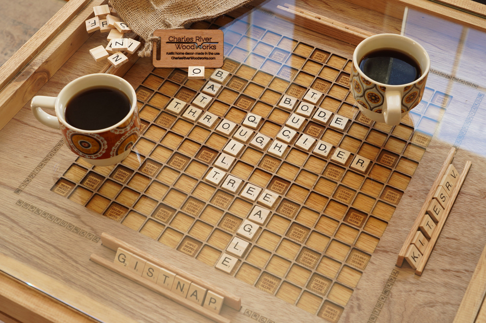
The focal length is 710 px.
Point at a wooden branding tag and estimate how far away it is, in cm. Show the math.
Location: (188, 48)
Edge pixels: (153, 49), (223, 47)
Span in the image = sqrt((223 - 153)^2 + (49 - 47)^2) = 70 px
True span ≈ 8.8 cm
Depth = focal length * true span / span in the image = 710 * 8.8 / 70 = 89.3 cm
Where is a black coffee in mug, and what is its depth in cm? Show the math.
Location: (97, 108)
Edge pixels: (64, 115), (129, 101)
Span in the image = sqrt((129 - 64)^2 + (115 - 101)^2) = 66 px
True span ≈ 7.2 cm
Depth = focal length * true span / span in the image = 710 * 7.2 / 66 = 77.5 cm
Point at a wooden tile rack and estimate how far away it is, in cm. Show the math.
Location: (152, 259)
Edge pixels: (101, 235), (240, 303)
Span in the image = sqrt((240 - 101)^2 + (303 - 235)^2) = 155 px
True span ≈ 16.0 cm
Depth = focal length * true span / span in the image = 710 * 16.0 / 155 = 73.3 cm
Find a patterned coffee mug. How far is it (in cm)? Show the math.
Location: (93, 140)
Edge pixels: (35, 96), (134, 143)
Span in the image = sqrt((134 - 35)^2 + (143 - 96)^2) = 110 px
True span ≈ 11.8 cm
Depth = focal length * true span / span in the image = 710 * 11.8 / 110 = 76.2 cm
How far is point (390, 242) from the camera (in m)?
0.76
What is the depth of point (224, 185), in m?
0.80
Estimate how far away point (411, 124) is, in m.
0.84
